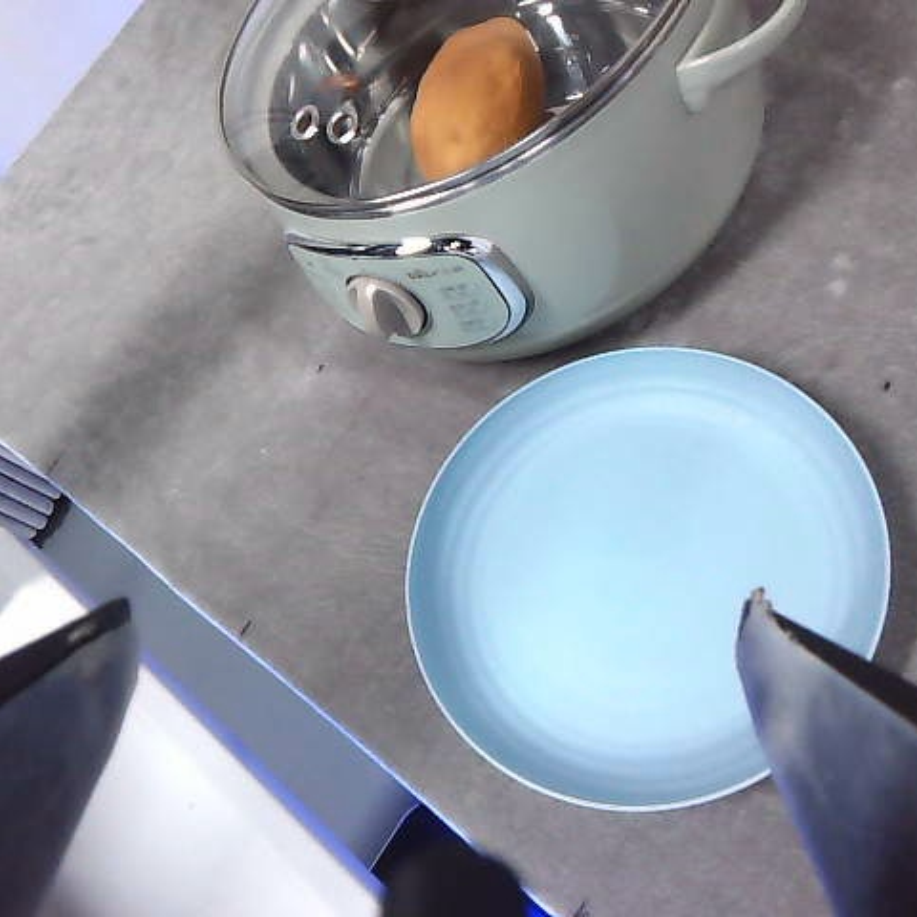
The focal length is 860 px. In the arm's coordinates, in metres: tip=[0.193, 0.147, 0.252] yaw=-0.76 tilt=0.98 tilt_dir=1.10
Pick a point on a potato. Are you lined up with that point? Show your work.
Potato: pixel (478, 92)
Going straight down, the gripper lands at: (685, 842)
Gap right in the image: about -0.033 m
Gap up in the image: about 0.309 m
Image right, in the arm's axes = (cos(yaw), sin(yaw)) = (cos(-0.76), sin(-0.76)) = (0.725, -0.689)
Image up, in the arm's axes = (-sin(yaw), cos(yaw)) = (0.689, 0.725)
Move = gap right * image right + gap up * image up = -0.033 * (0.725, -0.689) + 0.309 * (0.689, 0.725) = (0.189, 0.247) m
Target = tip + move = (0.193, 0.147) + (0.189, 0.247) = (0.382, 0.394) m
Distance to move = sqrt(0.189^2 + 0.247^2) = 0.311 m
Lined up (within 0.02 m)? 0.311 >= 0.02, so no
